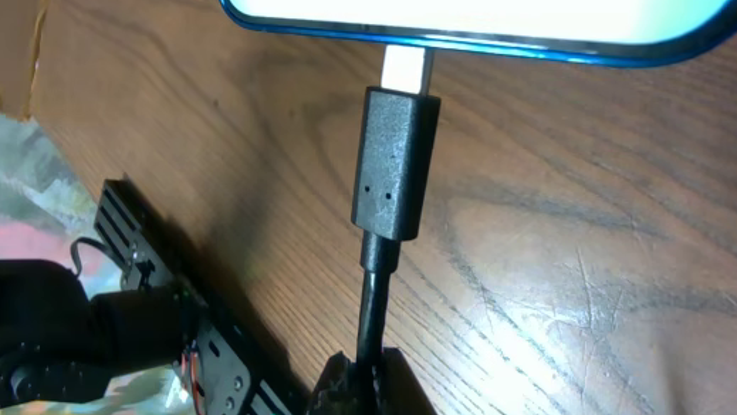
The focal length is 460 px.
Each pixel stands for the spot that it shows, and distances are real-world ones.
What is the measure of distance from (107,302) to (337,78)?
229 millimetres

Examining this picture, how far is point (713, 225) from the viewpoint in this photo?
180 mm

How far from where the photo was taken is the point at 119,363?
30.9 centimetres

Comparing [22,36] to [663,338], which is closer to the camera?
[663,338]

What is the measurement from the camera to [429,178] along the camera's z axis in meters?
0.258

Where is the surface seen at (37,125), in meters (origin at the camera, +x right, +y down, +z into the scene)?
(-0.538, -0.133, 0.729)

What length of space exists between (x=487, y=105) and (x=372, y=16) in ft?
0.611

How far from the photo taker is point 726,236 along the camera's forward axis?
177 mm

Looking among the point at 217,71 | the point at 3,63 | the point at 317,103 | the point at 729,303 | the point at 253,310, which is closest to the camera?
the point at 729,303

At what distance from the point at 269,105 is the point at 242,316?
16.4cm

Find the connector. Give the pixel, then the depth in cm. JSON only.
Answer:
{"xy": [396, 159], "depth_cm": 7.8}

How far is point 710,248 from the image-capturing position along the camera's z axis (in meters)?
0.180

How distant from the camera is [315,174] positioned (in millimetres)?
312

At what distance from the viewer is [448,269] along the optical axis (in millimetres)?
249

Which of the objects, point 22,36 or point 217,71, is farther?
point 22,36

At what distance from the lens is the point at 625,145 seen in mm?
199

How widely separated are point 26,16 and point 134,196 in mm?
414

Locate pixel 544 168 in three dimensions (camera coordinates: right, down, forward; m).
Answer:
(0.083, -0.018, 0.220)
